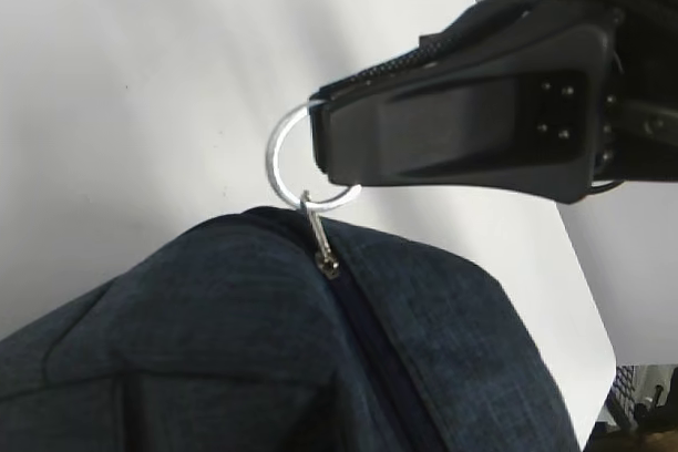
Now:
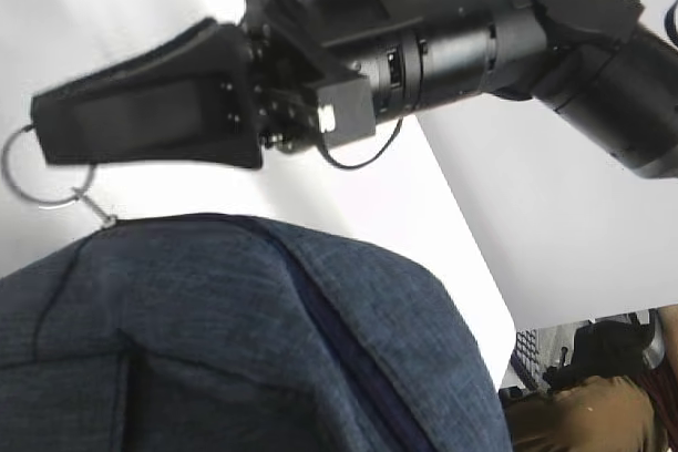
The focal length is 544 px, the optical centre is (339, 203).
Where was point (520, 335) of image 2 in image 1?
[619, 370]
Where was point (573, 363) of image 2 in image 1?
[667, 405]
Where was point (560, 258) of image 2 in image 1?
[675, 291]
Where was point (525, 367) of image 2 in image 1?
[619, 403]
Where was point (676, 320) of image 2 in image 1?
out of view
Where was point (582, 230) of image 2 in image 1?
out of view
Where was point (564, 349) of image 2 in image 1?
[659, 388]
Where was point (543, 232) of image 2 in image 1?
[659, 260]
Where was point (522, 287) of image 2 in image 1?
[627, 318]
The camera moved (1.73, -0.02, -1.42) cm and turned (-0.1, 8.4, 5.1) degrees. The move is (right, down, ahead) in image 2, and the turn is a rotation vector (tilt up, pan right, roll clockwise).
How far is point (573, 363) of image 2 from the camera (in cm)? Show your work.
Same point in image 1: (667, 405)
Lens distortion: small
With the camera's turn undone = (667, 405) rotated by (0.1, -8.4, -5.1) degrees = (581, 365)
Parallax in x = 581 - 573 = 8 px, too small to triangulate
Depth ≈ 159.5 cm
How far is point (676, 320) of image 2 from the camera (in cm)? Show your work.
Same point in image 1: out of view, so can't triangulate
Depth ≈ 150.4 cm
